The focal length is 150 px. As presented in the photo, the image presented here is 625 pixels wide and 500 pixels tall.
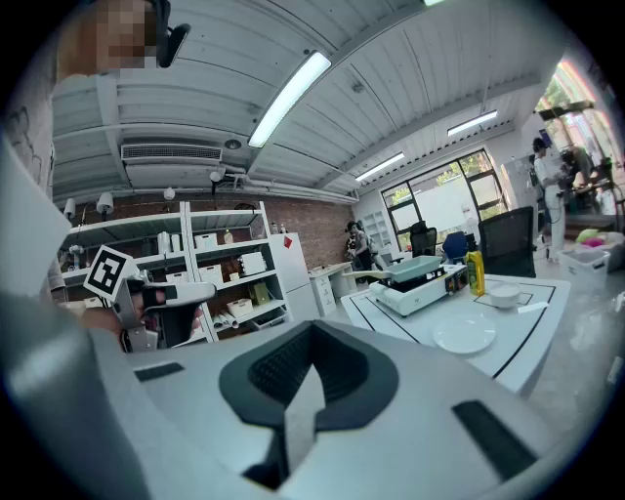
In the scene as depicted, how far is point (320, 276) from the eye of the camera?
2.492m

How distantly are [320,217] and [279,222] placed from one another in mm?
1274

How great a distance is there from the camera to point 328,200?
4.034 m

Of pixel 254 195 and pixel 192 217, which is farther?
pixel 254 195

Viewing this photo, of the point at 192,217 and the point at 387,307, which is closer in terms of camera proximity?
the point at 387,307

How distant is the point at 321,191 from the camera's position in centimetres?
337.8

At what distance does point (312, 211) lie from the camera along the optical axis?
11.853ft

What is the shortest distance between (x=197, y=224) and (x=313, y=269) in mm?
2278

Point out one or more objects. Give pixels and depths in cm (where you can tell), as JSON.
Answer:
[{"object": "stove", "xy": [419, 290], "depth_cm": 39.2}, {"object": "pan", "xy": [415, 267]}]

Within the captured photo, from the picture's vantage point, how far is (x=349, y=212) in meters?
4.838

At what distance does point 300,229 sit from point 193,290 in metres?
3.079

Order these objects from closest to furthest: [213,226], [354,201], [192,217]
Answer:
1. [192,217]
2. [213,226]
3. [354,201]

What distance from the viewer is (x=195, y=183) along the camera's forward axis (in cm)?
176.0

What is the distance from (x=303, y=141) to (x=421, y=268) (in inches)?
99.42

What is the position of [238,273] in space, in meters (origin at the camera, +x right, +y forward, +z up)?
(-0.911, 1.681, -0.318)

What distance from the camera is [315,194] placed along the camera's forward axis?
346.2 centimetres

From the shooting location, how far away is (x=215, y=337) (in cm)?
118.5

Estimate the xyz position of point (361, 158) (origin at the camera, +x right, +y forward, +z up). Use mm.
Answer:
(1030, 2748, 1890)
